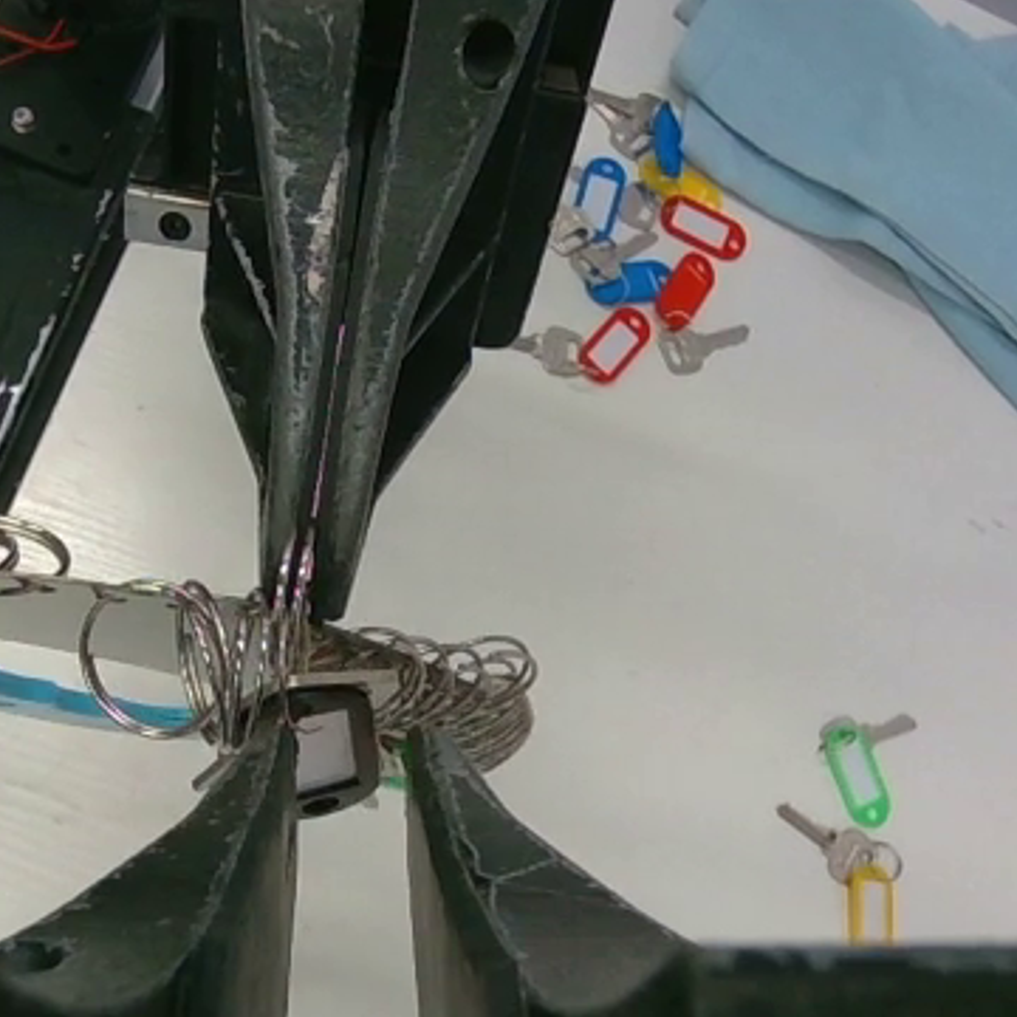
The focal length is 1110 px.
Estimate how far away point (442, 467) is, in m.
0.506
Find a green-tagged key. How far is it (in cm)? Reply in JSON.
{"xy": [848, 744], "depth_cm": 51.8}
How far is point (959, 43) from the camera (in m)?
0.579
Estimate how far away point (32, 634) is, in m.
0.155
